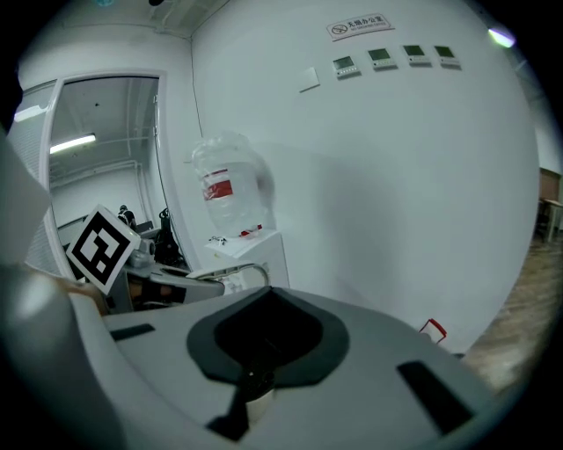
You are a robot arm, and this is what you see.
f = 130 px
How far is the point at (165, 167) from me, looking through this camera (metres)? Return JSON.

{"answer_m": 0.715}

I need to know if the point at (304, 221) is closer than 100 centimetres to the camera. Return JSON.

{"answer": true}

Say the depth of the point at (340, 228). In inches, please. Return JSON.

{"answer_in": 17.8}

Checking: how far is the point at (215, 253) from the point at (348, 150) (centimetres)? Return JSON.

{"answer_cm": 62.0}

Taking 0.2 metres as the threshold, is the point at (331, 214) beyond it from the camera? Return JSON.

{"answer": true}

